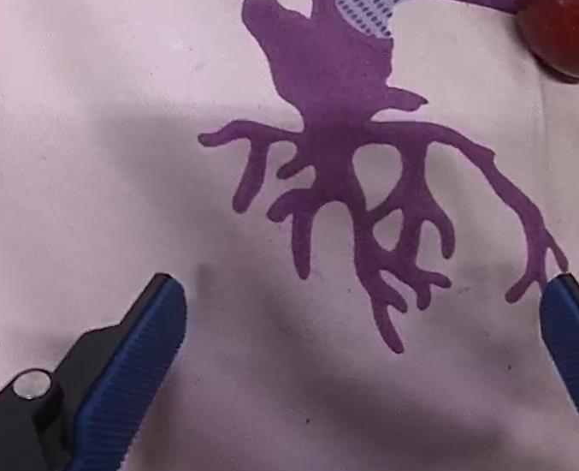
What distance is pixel (x=62, y=410) from the camera at? In inches, please. A rough figure will do.
~3 in

What distance is pixel (x=53, y=389) from the camera at? In inches, please. A rough figure will do.
~3 in

What distance is pixel (x=211, y=444) from the camera at? In inches, please. A rough figure will do.
~5 in

